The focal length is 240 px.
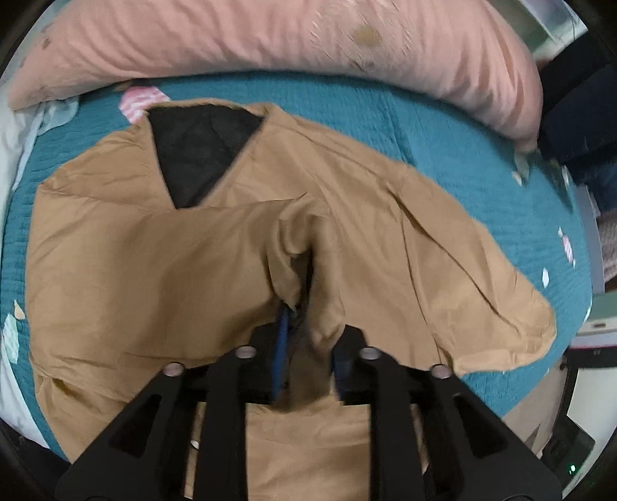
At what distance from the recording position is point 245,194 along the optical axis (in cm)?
20.1

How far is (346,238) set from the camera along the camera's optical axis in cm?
20.6

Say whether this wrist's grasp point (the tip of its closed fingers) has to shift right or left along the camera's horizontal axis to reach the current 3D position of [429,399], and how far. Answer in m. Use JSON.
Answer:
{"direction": "right", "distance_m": 0.039}

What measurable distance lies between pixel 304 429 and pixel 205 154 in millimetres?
262

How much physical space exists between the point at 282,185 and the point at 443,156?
24.4 cm

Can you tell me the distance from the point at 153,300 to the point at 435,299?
24.2 centimetres

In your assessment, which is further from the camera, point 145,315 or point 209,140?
point 209,140

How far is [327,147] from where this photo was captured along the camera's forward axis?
225 millimetres

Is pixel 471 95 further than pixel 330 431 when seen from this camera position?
Yes

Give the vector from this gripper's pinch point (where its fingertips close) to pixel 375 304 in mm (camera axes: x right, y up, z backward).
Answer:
(56, -13, -58)

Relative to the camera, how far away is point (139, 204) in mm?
174

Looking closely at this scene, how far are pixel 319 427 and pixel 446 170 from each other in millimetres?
342

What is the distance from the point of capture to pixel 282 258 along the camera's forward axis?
108 millimetres

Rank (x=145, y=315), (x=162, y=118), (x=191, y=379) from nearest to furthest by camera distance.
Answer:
(x=191, y=379) < (x=145, y=315) < (x=162, y=118)

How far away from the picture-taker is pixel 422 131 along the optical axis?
0.941 ft

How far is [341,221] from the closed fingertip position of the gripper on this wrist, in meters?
0.102

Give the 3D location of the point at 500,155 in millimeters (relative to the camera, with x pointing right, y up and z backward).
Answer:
(391, 188, -336)

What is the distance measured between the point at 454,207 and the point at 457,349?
0.148 meters

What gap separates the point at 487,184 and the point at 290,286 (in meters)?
0.382

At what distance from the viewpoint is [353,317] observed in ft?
0.598

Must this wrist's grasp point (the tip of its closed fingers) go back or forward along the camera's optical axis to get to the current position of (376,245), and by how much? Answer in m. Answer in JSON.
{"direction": "forward", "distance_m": 0.079}

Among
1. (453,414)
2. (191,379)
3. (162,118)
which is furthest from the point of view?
(162,118)

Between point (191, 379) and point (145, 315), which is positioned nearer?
point (191, 379)

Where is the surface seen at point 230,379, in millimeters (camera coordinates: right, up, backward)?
(-24, -41, -63)

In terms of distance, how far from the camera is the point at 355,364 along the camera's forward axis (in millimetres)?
73

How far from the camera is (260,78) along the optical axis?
25.4cm

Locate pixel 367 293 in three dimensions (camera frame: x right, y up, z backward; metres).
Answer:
(0.049, -0.038, -0.192)
